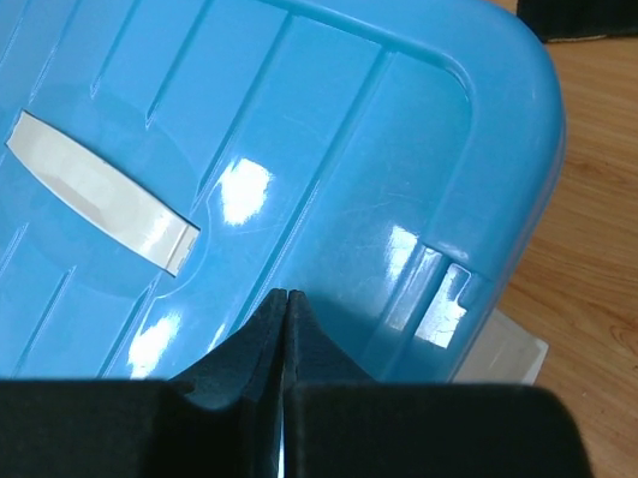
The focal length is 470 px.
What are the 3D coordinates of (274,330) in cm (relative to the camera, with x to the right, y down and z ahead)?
(-1.0, 2.1, 10.7)

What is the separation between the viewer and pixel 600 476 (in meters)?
0.261

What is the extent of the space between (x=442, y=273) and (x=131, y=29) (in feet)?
0.572

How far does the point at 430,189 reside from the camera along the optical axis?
0.142 m

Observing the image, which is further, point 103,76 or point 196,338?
point 103,76

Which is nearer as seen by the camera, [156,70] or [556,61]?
[156,70]

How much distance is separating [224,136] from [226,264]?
0.049 meters

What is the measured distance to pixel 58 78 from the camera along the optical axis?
224mm

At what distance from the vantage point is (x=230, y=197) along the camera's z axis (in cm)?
17.2

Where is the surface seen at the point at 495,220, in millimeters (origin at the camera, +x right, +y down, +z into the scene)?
(48, -5, 127)

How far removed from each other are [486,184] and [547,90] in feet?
0.100

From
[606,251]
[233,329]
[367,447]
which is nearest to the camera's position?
[367,447]

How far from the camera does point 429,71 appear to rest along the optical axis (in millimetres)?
147

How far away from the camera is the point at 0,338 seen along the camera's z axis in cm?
20.5

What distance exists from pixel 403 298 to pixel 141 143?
129mm

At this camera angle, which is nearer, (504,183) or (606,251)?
(504,183)

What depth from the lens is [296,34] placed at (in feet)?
0.555

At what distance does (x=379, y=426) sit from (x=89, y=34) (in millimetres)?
245

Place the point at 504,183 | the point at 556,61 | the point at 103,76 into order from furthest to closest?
1. the point at 556,61
2. the point at 103,76
3. the point at 504,183

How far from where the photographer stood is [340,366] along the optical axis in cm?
8.5

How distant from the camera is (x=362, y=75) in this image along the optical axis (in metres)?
0.157

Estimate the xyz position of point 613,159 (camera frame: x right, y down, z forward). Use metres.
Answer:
(0.183, -0.050, 0.293)

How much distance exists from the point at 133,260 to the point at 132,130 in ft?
0.186
